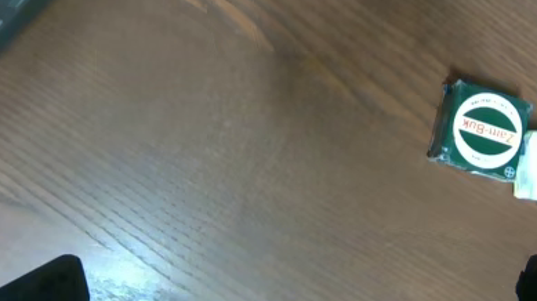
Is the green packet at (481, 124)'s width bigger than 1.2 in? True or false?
true
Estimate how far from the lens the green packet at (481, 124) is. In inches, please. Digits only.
13.0
